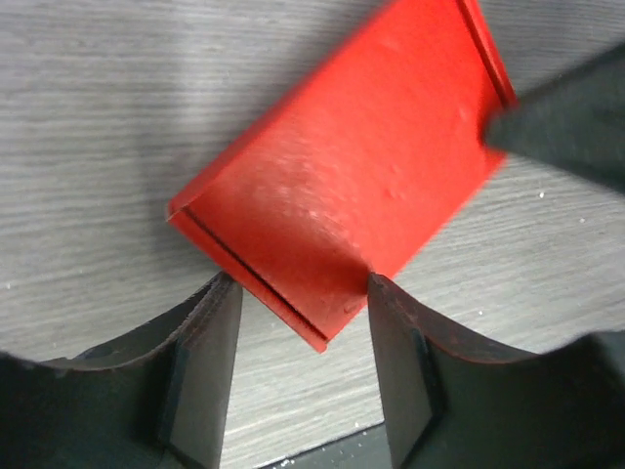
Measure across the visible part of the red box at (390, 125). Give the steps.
Real span ≈ 12.7 cm
Edges: (240, 282), (485, 28)
Span in the image = √((485 − 240)² + (282 − 28)²) = 353 px
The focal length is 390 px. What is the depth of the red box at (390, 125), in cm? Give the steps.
Depth = focal length × real span / span in the image = 390 × 12.7 / 353 = 14.0 cm
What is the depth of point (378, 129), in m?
0.135
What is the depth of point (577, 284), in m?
0.266
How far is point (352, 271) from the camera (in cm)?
14.7
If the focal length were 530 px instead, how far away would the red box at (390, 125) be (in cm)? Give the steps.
Depth = focal length × real span / span in the image = 530 × 12.7 / 353 = 19.1 cm
